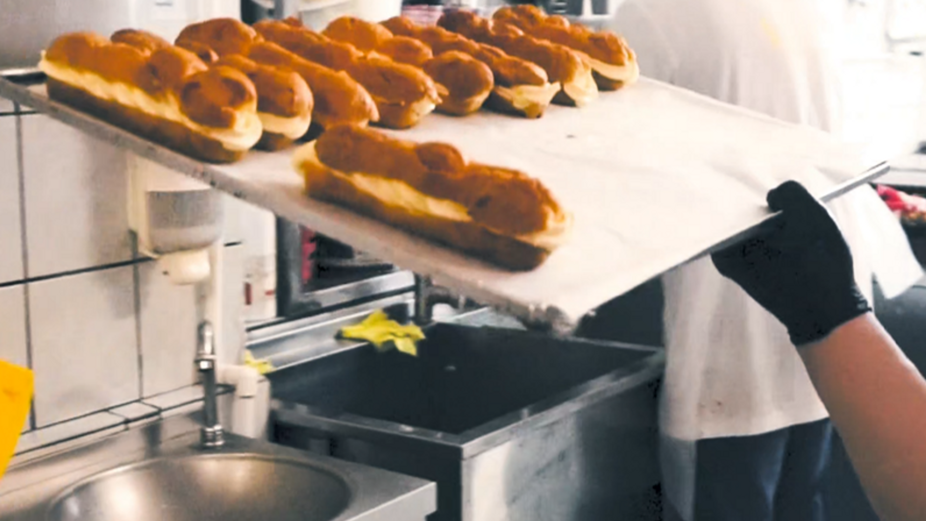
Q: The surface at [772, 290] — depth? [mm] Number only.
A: 2073
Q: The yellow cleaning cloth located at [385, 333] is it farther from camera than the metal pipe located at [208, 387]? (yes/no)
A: yes
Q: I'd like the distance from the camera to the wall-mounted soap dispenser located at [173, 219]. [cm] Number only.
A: 225.7
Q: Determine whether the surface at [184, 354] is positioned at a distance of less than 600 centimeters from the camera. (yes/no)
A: yes
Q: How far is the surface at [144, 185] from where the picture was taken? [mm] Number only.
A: 2246
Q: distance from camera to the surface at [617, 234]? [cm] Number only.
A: 178.4
